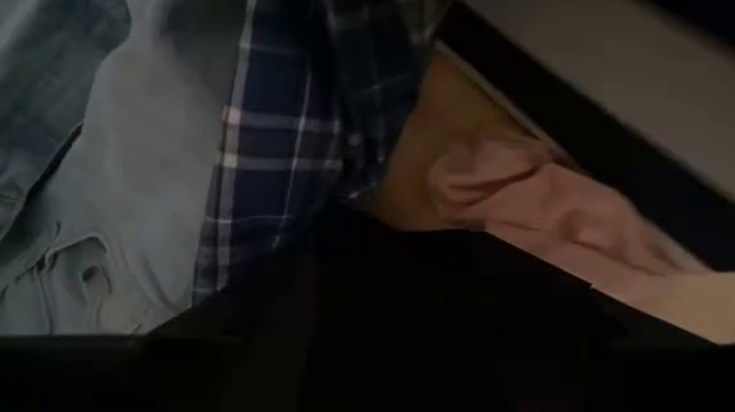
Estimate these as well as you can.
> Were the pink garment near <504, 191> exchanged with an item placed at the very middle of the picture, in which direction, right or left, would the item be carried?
right
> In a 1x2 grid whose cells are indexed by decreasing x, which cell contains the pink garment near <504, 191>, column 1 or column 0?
column 0
